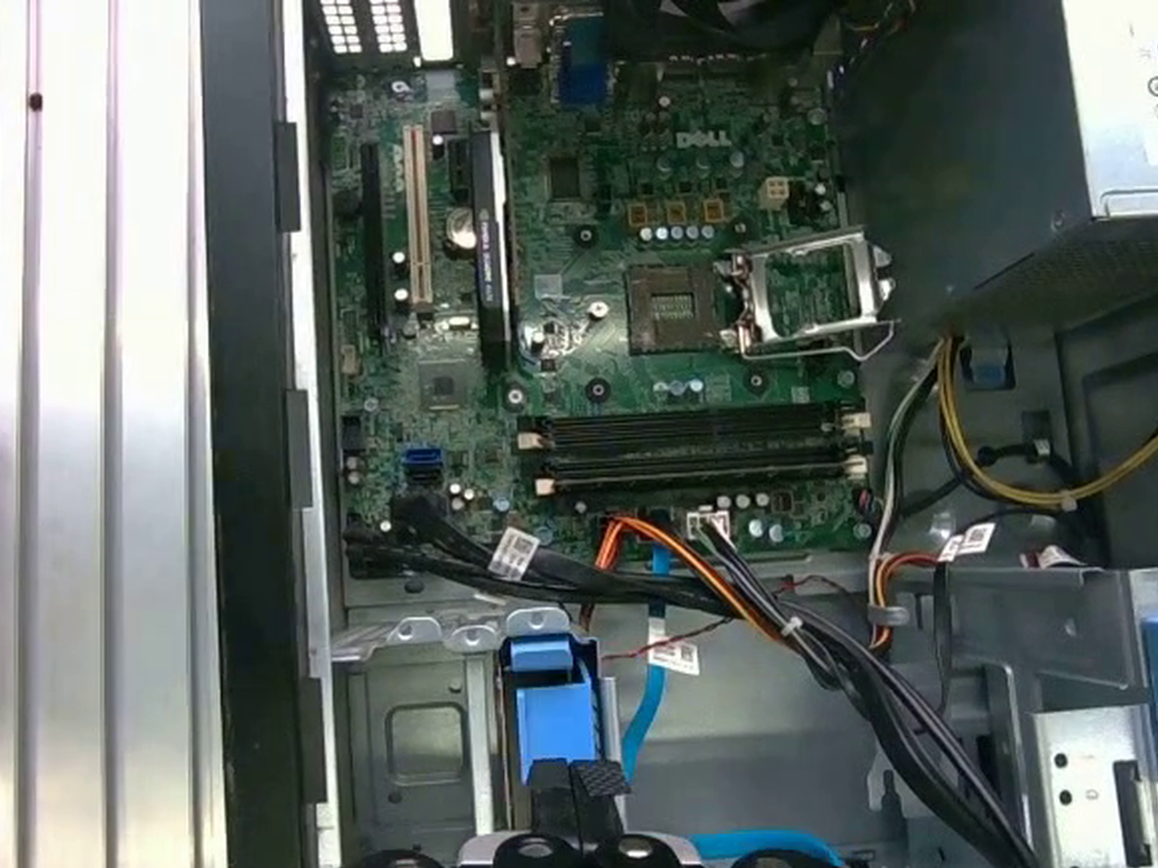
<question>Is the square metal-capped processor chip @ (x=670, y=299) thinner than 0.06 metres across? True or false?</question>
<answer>True.</answer>
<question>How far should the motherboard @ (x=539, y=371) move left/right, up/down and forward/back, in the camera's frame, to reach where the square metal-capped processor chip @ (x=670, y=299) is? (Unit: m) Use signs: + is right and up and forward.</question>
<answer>(0.063, 0.035, 0.004)</answer>
